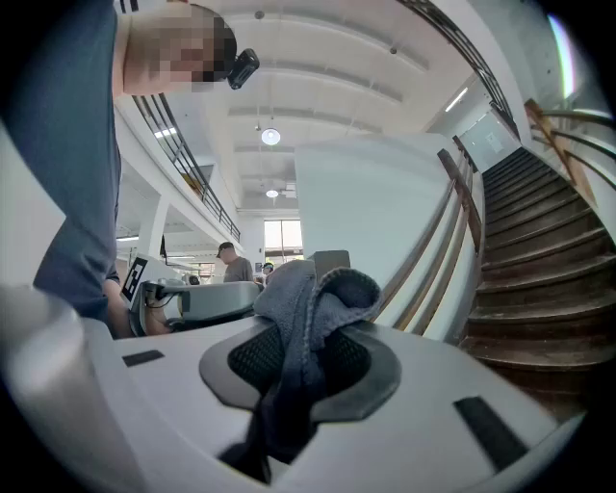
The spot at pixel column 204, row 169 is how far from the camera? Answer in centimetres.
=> 357
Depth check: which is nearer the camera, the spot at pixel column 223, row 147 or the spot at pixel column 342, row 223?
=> spot at pixel column 342, row 223
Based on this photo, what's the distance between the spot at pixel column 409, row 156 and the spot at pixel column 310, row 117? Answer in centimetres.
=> 424
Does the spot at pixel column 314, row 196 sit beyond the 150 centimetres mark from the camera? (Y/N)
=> N
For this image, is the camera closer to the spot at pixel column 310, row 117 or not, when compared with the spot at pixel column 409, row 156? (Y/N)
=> N
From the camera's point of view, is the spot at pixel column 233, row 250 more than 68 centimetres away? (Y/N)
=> Y
